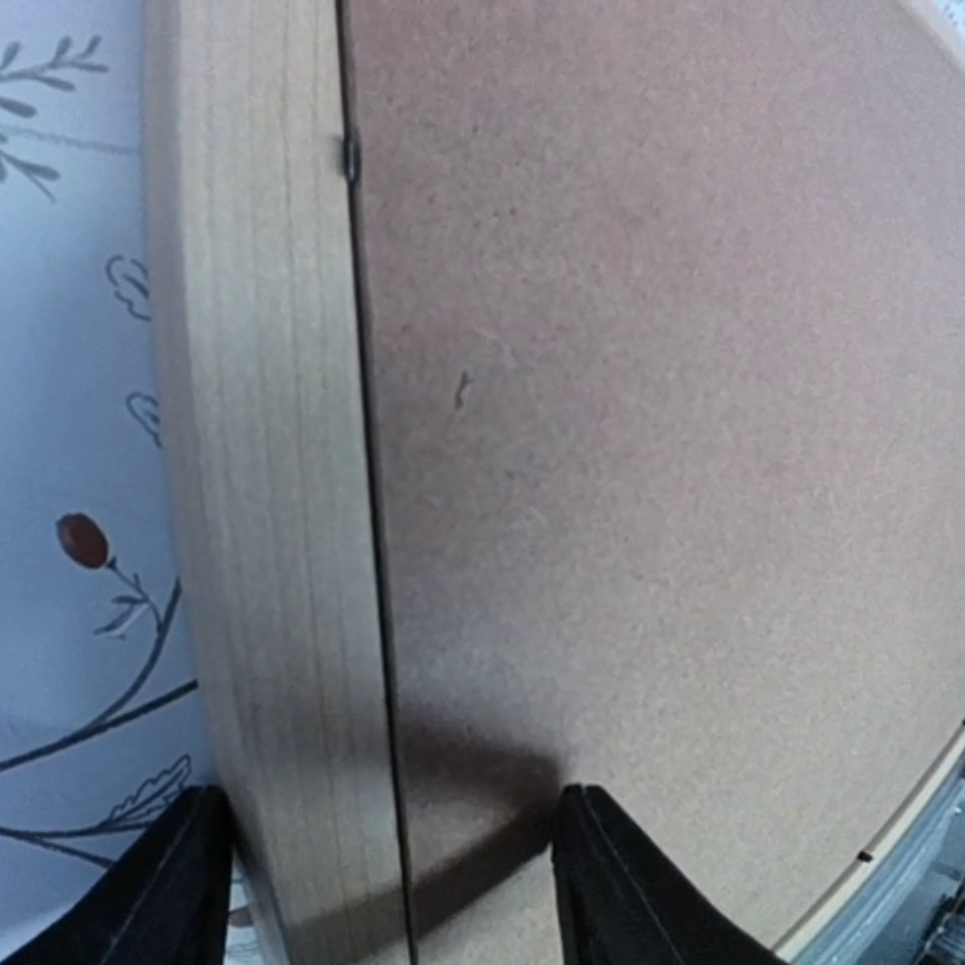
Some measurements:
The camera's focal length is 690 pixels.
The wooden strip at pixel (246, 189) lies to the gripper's left.
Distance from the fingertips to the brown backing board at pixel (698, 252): 10.6 cm.
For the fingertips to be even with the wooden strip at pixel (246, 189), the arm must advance 0.9 cm.
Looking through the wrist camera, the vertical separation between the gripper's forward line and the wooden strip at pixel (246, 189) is 8.5 cm up.
